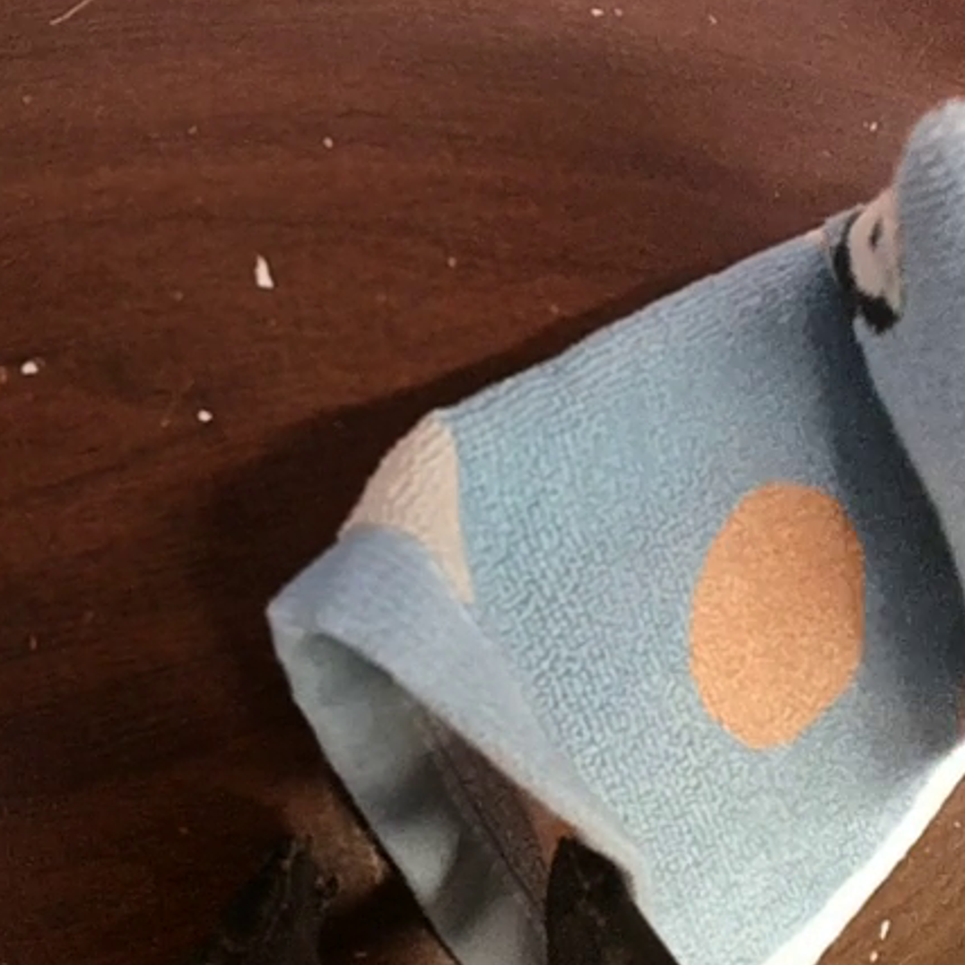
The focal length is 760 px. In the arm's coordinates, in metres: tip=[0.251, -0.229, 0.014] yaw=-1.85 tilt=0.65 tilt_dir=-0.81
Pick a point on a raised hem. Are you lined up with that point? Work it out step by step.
Raised hem: at (405, 798)
Where the gripper would land if lowered vertically: (427, 872)
Offset right in the image: about -0.003 m
Offset up in the image: about 0.012 m
Image right, in the arm's axes = (cos(yaw), sin(yaw)) = (cos(-1.85), sin(-1.85)) = (-0.276, -0.961)
Image up, in the arm's axes = (-sin(yaw), cos(yaw)) = (0.961, -0.276)
Move = offset right * image right + offset up * image up = -0.003 * (-0.276, -0.961) + 0.012 * (0.961, -0.276) = (0.012, 0.000) m
Goal = tip + move = (0.251, -0.229) + (0.012, 0.000) = (0.263, -0.229) m
Distance to move = sqrt(0.012^2 + 0.000^2) = 0.012 m
Lined up (within 0.02 m)? 0.012 < 0.02, so yes
